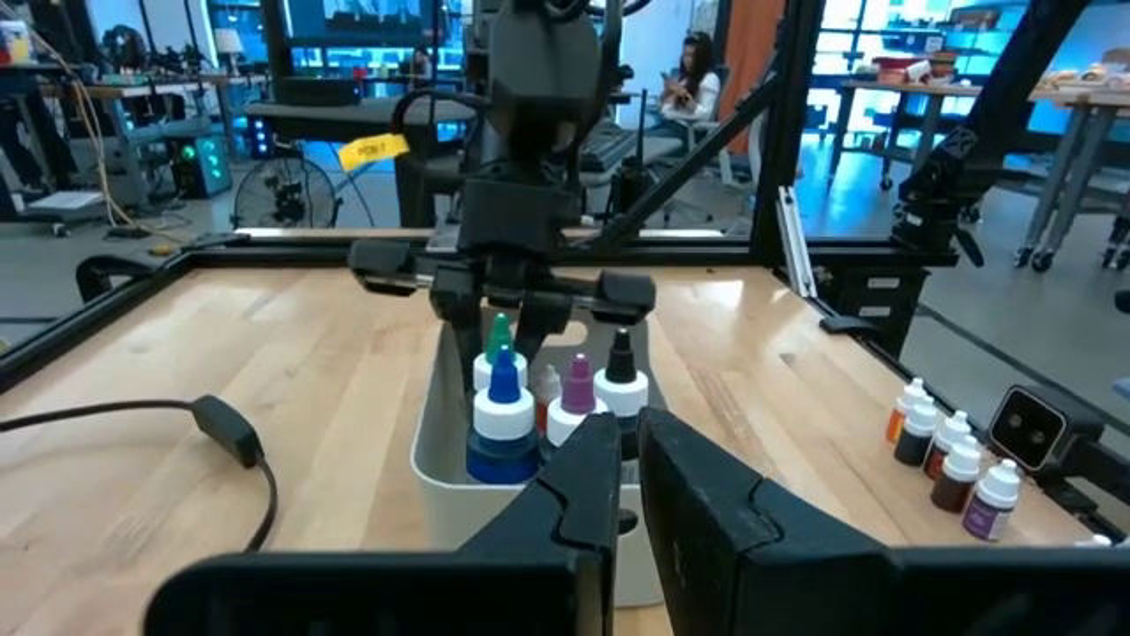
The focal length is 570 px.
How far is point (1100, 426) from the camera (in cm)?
35.4
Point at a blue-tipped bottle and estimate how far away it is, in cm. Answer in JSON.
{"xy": [504, 433], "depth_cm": 25.4}
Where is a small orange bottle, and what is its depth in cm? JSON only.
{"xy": [911, 396], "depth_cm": 39.4}
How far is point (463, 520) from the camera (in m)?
0.242
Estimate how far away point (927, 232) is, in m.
0.778
